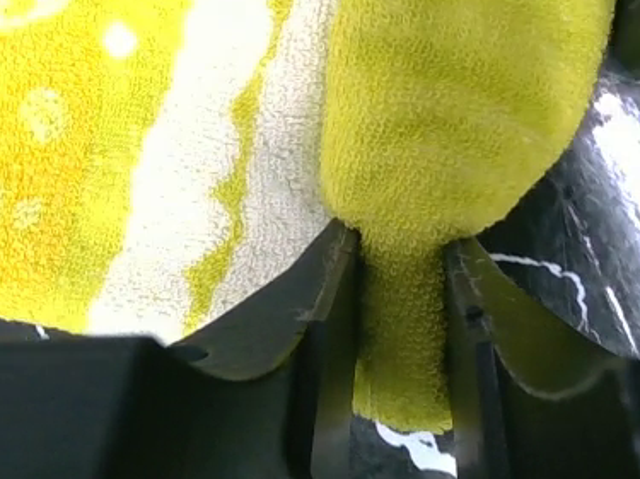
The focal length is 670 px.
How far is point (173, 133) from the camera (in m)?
0.14
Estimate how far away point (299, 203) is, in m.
0.14
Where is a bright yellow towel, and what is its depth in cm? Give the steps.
Location: (468, 40)
Edge pixels: (328, 65), (579, 118)
Size in the image = sqrt((579 - 328)^2 + (118 - 65)^2) = 257 px
Real size ≈ 5.0 cm
Distance = focal length * real size / size in the image = 670 * 5.0 / 257 = 13.0 cm
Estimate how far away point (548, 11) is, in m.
0.12
